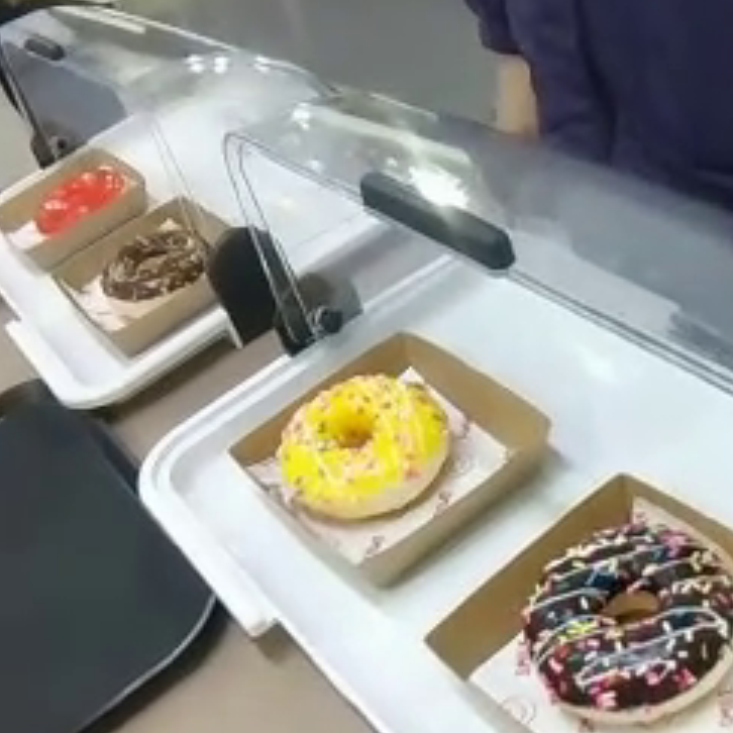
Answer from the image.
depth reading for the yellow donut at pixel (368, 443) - 0.59 metres.
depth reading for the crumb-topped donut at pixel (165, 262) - 0.78 metres.
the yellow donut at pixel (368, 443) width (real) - 0.09 metres.
